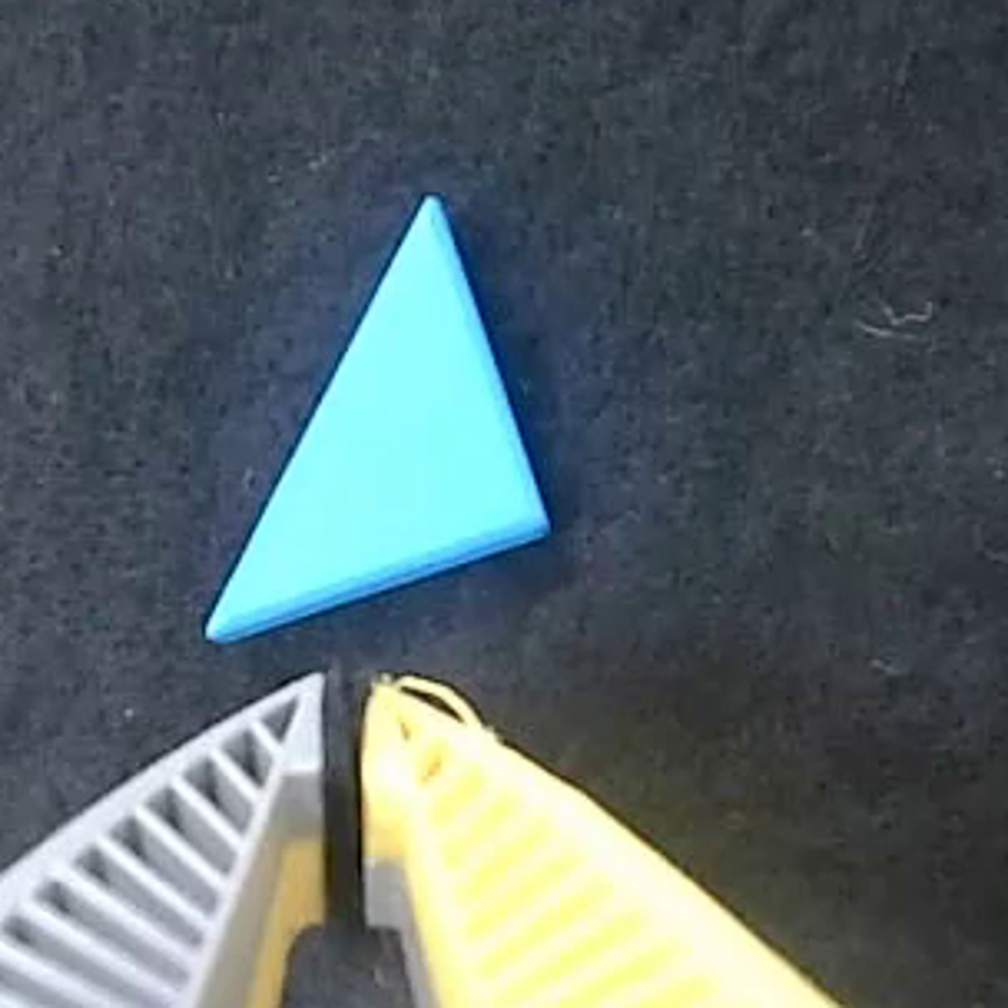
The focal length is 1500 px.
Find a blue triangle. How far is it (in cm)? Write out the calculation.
Position in the image: (392, 445)
Endpoints: (310, 411), (546, 532)
Span in pixels = √((546 − 310)² + (532 − 411)²) = 265 px
Real span ≈ 2.5 cm
Depth = focal length × real span / span in pixels = 1500 × 2.5 / 265 = 14.2 cm
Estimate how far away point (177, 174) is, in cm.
15.6
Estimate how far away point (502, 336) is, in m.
0.147
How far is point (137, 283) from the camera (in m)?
0.155
